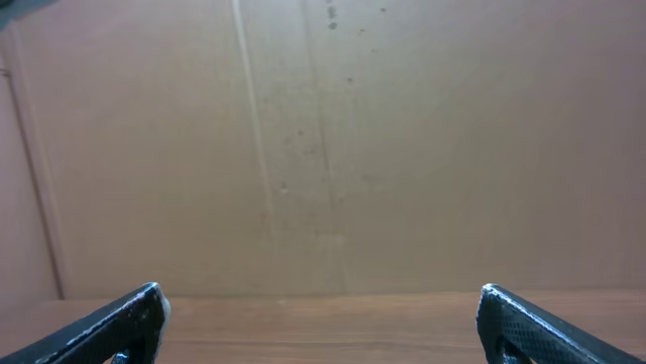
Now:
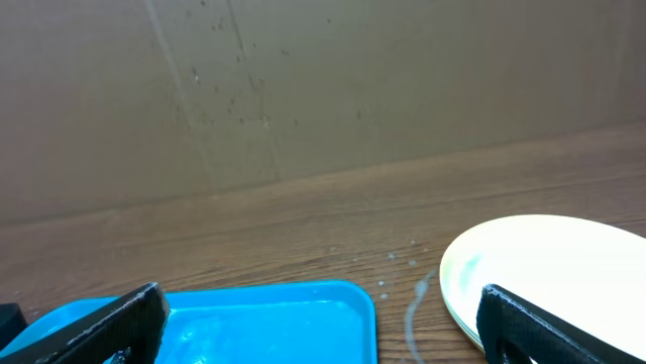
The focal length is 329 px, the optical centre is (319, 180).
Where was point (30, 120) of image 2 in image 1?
[142, 210]
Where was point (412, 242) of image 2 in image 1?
out of view
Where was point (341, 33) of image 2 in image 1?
[418, 167]
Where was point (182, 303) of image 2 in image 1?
out of view
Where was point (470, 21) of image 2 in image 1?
[546, 166]
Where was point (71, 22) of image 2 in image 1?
[195, 140]
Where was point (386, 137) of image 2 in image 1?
[457, 265]
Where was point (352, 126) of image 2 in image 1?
[423, 251]
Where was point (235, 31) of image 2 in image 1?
[324, 157]
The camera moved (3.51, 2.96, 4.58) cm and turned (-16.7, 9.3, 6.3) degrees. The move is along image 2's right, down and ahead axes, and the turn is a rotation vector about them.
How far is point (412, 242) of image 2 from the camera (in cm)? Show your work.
In image 1: out of view, so can't triangulate
Depth by eye ≈ 39.7 cm
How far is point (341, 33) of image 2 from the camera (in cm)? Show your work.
In image 1: (418, 167)
Lens distortion: small
Corrected for the turn = (418, 167) rotated by (16.7, -9.3, -6.3) degrees = (358, 61)
Disparity in y = 61 - 33 = 28 px
Pixels from centre = 61 - 180 = -119 px
Depth = (focal length · move down - pixels from centre · move ahead) / disparity = (329 · 2.96 - (-119) · 4.58) / 28 = (973.84 - (-545.02)) / 28 = 1518.86 / 28 = 54.2 cm
